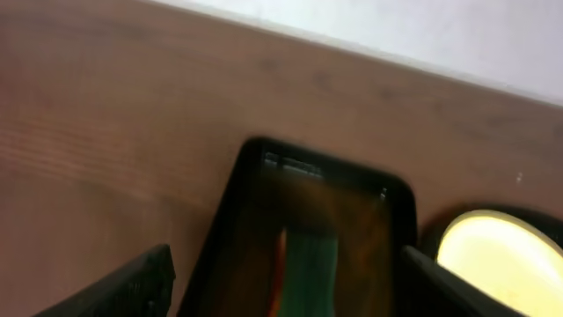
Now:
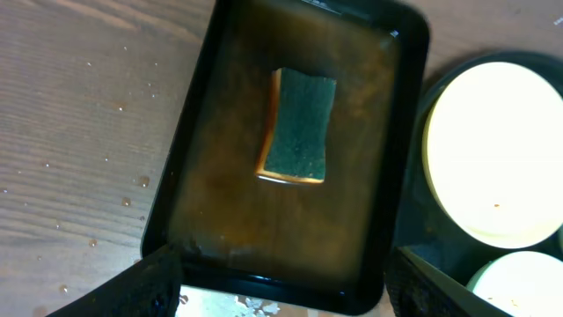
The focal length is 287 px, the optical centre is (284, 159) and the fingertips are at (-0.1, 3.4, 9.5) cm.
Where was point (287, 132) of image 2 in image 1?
[295, 295]
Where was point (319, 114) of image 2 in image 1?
[325, 274]
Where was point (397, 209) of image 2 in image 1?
out of view
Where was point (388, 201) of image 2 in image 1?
out of view
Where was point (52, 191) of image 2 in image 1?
out of view
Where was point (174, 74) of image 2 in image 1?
[186, 238]
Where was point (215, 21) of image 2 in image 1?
[228, 193]
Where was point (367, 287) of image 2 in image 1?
out of view
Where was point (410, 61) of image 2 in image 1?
[400, 217]
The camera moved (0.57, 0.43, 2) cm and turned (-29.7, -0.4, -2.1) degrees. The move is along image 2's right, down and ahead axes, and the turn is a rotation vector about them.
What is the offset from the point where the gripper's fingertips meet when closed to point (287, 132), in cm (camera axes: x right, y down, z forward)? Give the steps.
In image 1: (295, 295)
Lens distortion: small
Without the rotation = (295, 295) rotated by (29.7, 0.4, 2.1) degrees = (294, 138)
Shift in x = 294 - 287 = 7 px, too small to triangulate
Estimated depth: about 23.0 cm
Right of the camera = (x - centre x) * depth / focal length = (287 - 284) * 23.0 / 287 = 0.2 cm
Down from the camera = (y - centre y) * depth / focal length = (132 - 159) * 23.0 / 287 = -2.2 cm
Offset = (right, down, depth) - fingertips = (0.2, -2.2, 23.0) - (-0.1, 3.4, 9.5) = (0.3, -5.6, 13.5) cm
Would closing now pinch that exact spot? no
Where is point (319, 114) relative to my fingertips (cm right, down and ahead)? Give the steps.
In image 1: (325, 274)
Lens distortion: small
Without the rotation = (325, 274) rotated by (29.7, 0.4, 2.1) degrees = (323, 121)
Shift in y = 121 - 114 = 7 px, too small to triangulate
Estimated depth: about 23.7 cm
Right of the camera = (x - centre x) * depth / focal length = (319 - 284) * 23.7 / 287 = 2.9 cm
Down from the camera = (y - centre y) * depth / focal length = (114 - 159) * 23.7 / 287 = -3.7 cm
Offset = (right, down, depth) - fingertips = (2.9, -3.7, 23.7) - (-0.1, 3.4, 9.5) = (3.0, -7.1, 14.2) cm
Would closing now pinch that exact spot? no
